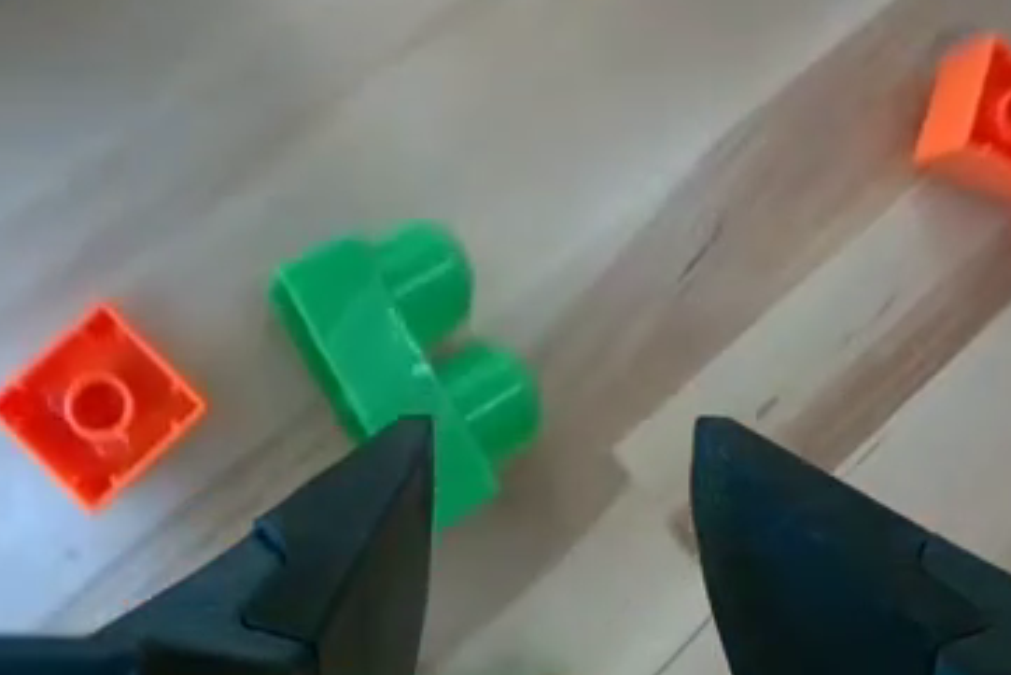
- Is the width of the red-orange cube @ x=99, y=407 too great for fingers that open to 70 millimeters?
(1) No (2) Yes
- (1)
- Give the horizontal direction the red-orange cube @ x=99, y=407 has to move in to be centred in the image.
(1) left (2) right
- (2)
